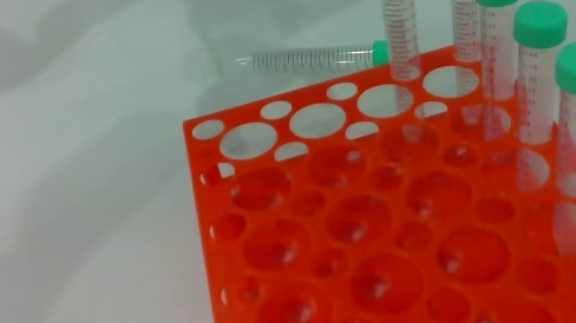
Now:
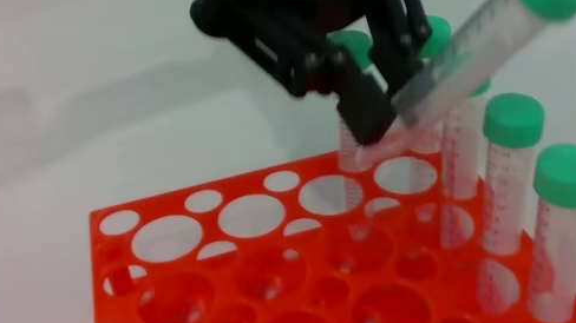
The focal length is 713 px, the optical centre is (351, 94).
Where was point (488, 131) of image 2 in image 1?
[516, 35]
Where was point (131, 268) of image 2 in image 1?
[221, 165]
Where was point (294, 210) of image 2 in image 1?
[354, 115]
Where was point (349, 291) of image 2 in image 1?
[403, 178]
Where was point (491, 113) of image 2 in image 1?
[519, 19]
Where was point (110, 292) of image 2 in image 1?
[205, 184]
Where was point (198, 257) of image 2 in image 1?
[275, 156]
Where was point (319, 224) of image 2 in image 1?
[376, 126]
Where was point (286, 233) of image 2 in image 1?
[347, 134]
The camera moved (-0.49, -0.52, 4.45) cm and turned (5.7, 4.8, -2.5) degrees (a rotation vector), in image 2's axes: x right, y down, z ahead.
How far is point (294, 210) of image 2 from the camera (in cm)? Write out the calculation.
In image 1: (354, 115)
Lens distortion: small
With the camera's turn undone = (354, 115) rotated by (-5.7, -4.8, 2.5) degrees = (291, 185)
Shift in y = 185 - 210 = -25 px
Pixels from centre = 185 - 94 = 91 px
Depth = (focal length * move down - pixels from centre * move ahead) / shift = (713 * (-0.52) - 91 * 4.45) / (-25) = (-370.76 - 404.95) / (-25) = -775.71 / (-25) = 31.0 cm
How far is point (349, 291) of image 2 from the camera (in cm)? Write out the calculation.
In image 1: (403, 178)
Lens distortion: small
With the camera's turn undone = (403, 178) rotated by (-5.7, -4.8, 2.5) degrees = (338, 252)
Shift in y = 252 - 291 = -39 px
Pixels from centre = 252 - 94 = 158 px
Depth = (focal length * move down - pixels from centre * move ahead) / shift = (713 * (-0.52) - 158 * 4.45) / (-39) = (-370.76 - 703.1) / (-39) = -1073.86 / (-39) = 27.5 cm
